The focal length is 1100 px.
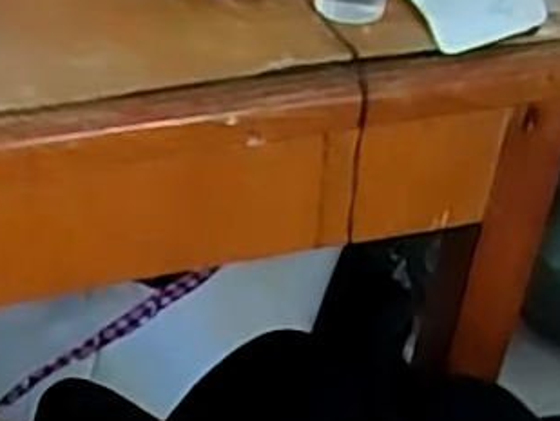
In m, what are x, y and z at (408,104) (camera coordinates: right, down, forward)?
(0.062, -0.052, 0.553)

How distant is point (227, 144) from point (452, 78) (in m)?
0.12

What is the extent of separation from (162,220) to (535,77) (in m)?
0.20

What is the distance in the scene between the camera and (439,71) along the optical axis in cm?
55.2

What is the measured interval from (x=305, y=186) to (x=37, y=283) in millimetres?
142

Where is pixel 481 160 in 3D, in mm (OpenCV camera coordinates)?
(106, -26, 602)

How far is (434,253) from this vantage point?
42.50 inches

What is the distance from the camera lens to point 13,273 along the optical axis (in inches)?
20.51

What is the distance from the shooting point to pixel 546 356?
1.25 metres

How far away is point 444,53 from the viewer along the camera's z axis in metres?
0.56

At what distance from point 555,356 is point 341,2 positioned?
0.78 m

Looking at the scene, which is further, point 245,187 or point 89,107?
point 245,187

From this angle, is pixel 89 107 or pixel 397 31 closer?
pixel 89 107

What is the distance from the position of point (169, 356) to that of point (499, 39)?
0.57 metres

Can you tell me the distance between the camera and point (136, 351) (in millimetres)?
1038

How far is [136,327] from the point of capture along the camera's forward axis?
1.03 m

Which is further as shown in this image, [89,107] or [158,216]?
[158,216]

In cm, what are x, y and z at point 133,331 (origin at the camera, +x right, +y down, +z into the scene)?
(-13.9, 11.4, 103.4)

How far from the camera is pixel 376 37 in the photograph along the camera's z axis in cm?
55.6

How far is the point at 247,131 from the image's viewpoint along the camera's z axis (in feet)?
1.70

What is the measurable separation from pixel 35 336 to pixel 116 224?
0.61 m
